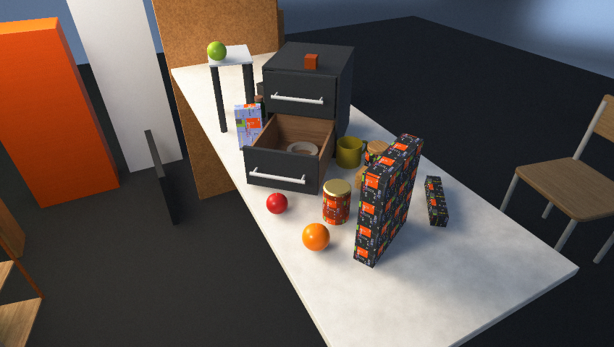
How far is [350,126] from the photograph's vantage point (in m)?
1.415

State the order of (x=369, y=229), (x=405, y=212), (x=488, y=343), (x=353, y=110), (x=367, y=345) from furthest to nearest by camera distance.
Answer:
(x=488, y=343)
(x=353, y=110)
(x=405, y=212)
(x=369, y=229)
(x=367, y=345)

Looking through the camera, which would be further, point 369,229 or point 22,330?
point 22,330

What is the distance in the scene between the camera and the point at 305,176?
1.024 metres

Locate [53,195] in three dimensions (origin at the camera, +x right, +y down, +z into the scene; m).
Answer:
(-1.708, 0.149, 2.409)

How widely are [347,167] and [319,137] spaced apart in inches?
6.28

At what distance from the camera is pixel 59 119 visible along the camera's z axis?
2.182 meters

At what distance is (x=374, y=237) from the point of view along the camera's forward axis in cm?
79.9

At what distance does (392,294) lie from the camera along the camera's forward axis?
2.624 feet

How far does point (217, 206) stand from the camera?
243.2 cm

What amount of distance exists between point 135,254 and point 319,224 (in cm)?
162.4

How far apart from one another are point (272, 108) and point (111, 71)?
1683 mm

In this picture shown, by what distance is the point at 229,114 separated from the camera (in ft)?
4.933

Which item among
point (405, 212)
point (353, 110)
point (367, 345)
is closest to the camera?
point (367, 345)

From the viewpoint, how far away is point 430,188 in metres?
1.043

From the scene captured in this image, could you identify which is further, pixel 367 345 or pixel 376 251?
pixel 376 251

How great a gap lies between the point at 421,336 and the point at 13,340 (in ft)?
6.287

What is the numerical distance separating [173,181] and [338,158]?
1.843m

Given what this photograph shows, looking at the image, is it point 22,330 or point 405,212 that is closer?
point 405,212

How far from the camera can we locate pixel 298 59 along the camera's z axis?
3.807 feet

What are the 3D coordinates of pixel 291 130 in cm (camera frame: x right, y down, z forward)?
(-5.5, -15.4, 127.5)

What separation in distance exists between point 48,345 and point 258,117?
150.0cm

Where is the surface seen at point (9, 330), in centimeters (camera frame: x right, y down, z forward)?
(-142.2, 75.0, 171.3)
